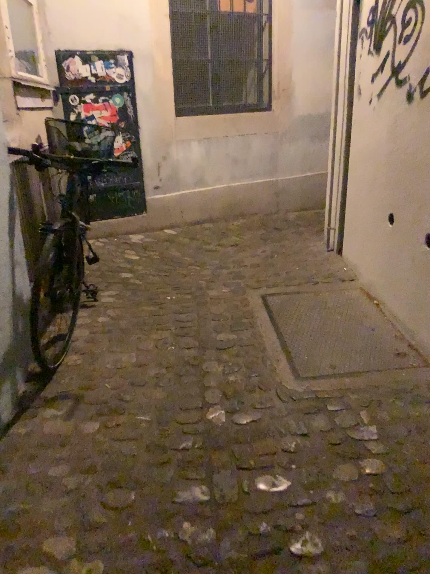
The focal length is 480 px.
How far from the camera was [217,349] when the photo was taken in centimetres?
244

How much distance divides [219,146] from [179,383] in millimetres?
2758

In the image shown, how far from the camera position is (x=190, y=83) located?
409cm

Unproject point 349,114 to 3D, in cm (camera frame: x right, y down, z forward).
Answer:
(88, -107, 309)

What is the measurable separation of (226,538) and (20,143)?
6.27 feet

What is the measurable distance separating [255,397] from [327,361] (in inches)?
16.7

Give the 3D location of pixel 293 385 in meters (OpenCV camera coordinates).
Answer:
(0.35, 0.47, 2.12)

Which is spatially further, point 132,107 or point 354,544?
point 132,107

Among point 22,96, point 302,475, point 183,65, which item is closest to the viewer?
point 302,475

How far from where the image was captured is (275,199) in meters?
4.75

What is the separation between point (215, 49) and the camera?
13.6 feet

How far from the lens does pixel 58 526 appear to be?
150 cm

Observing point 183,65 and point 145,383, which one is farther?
point 183,65

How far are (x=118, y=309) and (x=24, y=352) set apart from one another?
2.63ft

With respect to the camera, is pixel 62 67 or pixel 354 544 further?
pixel 62 67

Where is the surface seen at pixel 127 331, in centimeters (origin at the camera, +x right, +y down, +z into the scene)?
(-47, 28, 260)

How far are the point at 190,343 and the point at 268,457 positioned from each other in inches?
34.3

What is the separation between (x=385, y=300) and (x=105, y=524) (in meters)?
1.91

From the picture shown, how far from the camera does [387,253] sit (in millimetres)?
2664

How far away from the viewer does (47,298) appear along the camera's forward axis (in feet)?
7.07

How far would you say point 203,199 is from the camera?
4391 millimetres

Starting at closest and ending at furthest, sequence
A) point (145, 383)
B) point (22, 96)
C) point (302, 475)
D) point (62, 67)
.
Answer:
point (302, 475) < point (145, 383) < point (22, 96) < point (62, 67)

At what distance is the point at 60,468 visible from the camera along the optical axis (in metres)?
1.71
